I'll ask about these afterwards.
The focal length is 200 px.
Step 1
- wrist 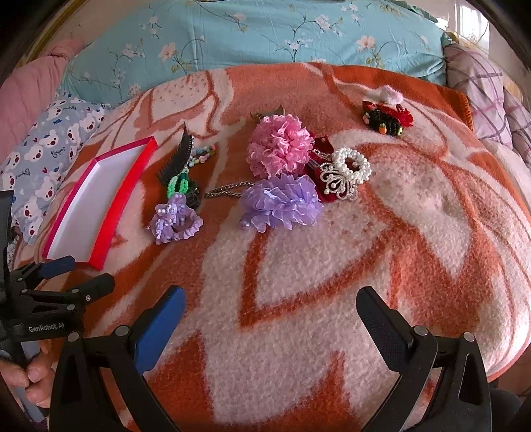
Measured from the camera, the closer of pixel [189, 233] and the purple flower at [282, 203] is the purple flower at [282, 203].
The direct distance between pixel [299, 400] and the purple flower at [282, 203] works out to 15.2 cm.
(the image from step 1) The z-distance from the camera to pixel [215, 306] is 15.5 cm.
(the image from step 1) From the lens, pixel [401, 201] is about 19.3 cm away.
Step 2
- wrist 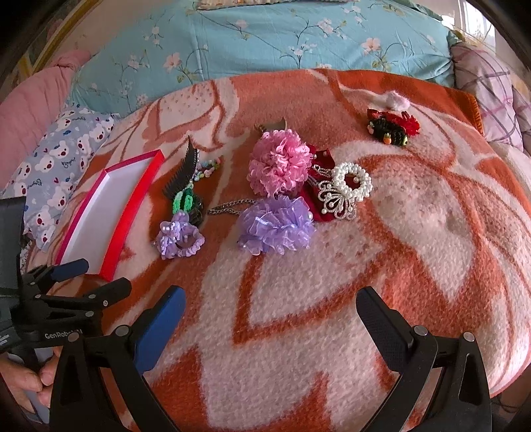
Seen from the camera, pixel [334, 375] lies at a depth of 11.8 cm.
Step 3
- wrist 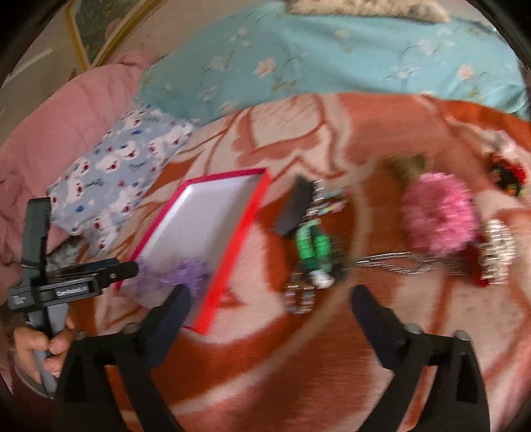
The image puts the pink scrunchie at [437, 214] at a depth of 15.9 cm.
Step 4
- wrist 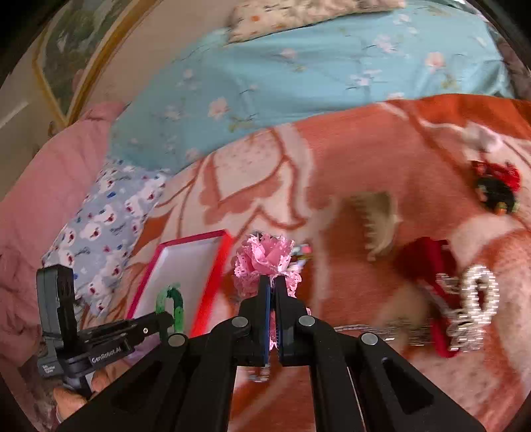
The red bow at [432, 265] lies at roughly 14.9 cm from the camera.
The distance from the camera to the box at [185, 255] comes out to 40.5 cm.
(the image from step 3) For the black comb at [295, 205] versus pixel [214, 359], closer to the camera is pixel [214, 359].
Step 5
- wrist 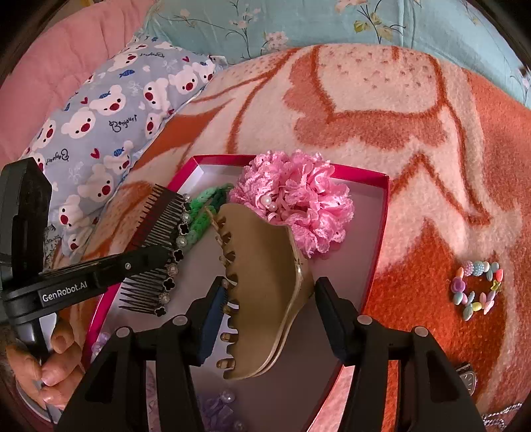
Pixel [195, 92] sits 37.2 cm from the camera.
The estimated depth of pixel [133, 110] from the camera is 27.2 cm.
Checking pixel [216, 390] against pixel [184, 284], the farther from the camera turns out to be pixel [184, 284].
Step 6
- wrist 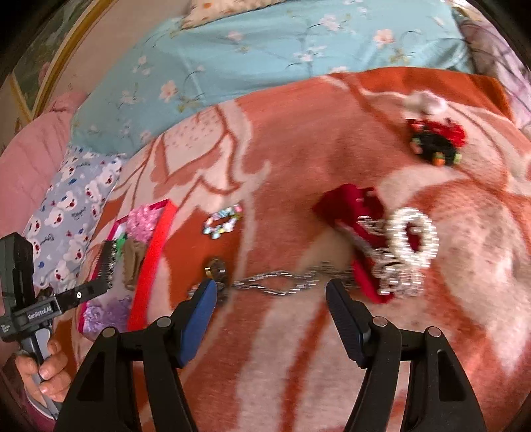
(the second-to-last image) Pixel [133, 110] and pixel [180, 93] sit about 11.7 cm from each other.
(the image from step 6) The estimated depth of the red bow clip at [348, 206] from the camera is 18.8 cm.
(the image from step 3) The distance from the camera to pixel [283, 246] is 27.2 cm.
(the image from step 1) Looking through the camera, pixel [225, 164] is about 30.0 cm away.
